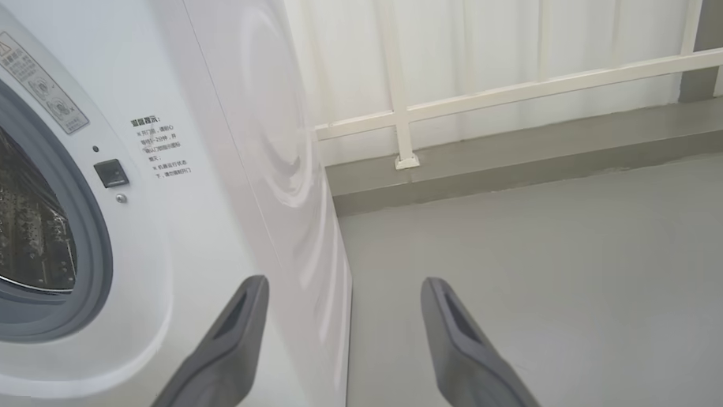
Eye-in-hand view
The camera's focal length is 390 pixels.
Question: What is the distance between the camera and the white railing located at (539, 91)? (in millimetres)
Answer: approx. 1217 millimetres

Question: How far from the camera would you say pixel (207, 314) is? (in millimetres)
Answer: approx. 358 millimetres

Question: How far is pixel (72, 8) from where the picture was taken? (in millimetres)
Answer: approx. 252 millimetres

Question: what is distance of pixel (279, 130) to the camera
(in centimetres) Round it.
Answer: approx. 49 centimetres

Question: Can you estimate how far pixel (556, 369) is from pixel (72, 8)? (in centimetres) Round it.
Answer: approx. 71 centimetres

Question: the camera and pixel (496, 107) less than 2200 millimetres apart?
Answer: yep

